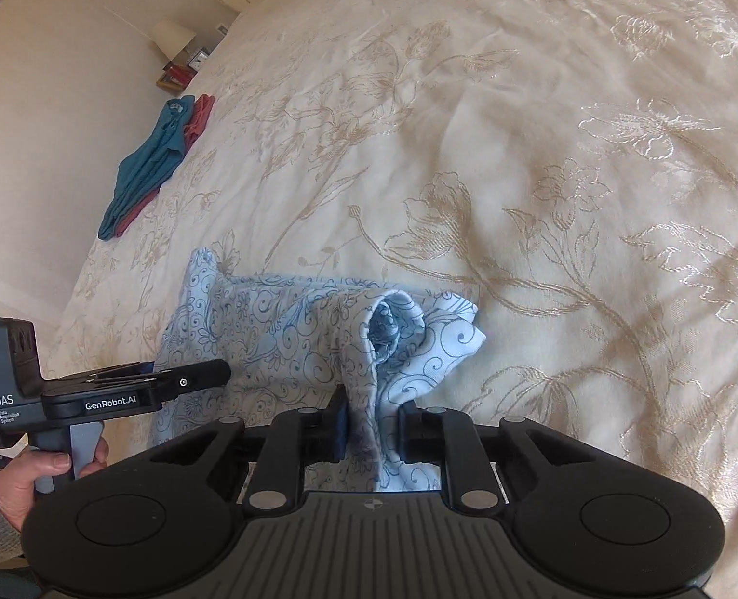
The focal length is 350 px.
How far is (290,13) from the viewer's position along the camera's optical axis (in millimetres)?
658

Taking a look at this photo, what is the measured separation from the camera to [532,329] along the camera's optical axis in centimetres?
12.9

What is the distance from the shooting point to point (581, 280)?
122 mm

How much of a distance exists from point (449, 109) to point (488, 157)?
65 mm

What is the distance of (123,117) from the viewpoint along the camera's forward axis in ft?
4.42

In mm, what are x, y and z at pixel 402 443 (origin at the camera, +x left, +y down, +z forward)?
(-9, 40, 94)

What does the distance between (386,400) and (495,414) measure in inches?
1.71

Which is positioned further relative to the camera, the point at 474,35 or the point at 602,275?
the point at 474,35

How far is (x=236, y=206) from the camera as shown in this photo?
32.5 cm

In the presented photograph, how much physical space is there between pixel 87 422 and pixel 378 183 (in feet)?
0.75

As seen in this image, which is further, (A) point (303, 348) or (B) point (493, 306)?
(A) point (303, 348)

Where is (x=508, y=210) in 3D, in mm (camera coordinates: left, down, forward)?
(-63, -41, 150)

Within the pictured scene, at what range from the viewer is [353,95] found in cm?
29.2

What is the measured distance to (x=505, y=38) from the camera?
213mm

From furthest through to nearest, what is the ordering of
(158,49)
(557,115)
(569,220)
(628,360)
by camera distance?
(158,49)
(557,115)
(569,220)
(628,360)

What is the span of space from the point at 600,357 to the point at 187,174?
1.794 ft

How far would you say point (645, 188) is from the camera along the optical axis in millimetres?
112

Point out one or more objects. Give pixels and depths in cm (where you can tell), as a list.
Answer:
- pants [375, 338]
- lamp [178, 43]: 136.5 cm
- embroidered bedspread [568, 183]: 13.5 cm
